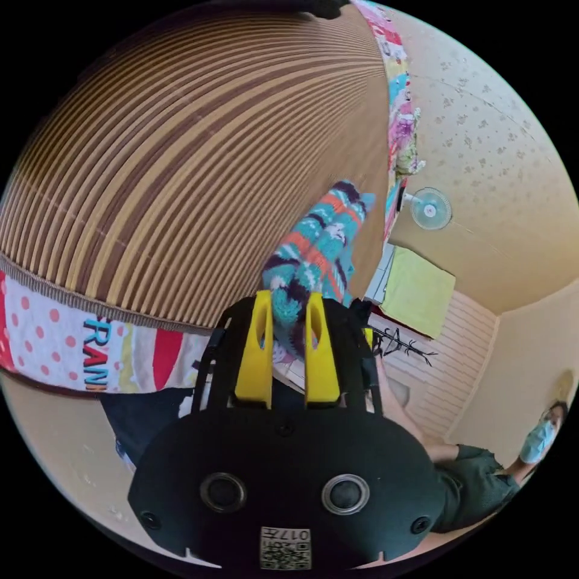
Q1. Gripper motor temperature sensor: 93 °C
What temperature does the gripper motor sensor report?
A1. 93 °C

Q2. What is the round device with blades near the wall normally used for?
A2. Blowing air to cool people

Q3. From where this photo was taken, how far away is the point near (416, 289)? Tell me briefly.
A3. 1.63 m.

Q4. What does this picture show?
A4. A fisheye view of a black gripper with yellow fingers at a colorful patterned knit item over a brown striped mat, with a fan and a person wearing a face mask in the room.

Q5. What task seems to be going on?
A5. Picking up or handling a knit item

